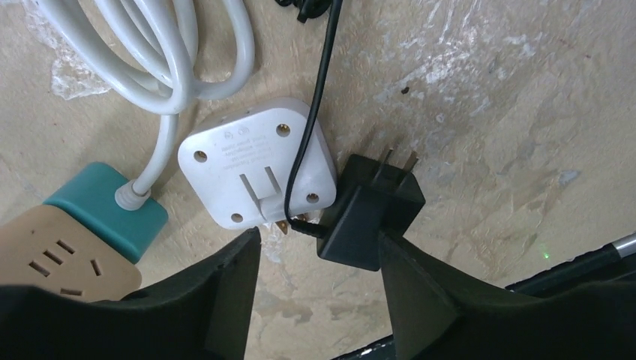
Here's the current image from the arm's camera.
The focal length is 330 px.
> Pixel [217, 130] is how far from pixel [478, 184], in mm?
129 mm
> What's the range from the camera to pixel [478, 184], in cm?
16.6 cm
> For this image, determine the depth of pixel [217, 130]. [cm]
13.6 cm
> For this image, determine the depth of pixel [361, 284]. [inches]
8.3 in
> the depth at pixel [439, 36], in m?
0.129 m
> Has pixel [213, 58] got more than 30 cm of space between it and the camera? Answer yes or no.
No
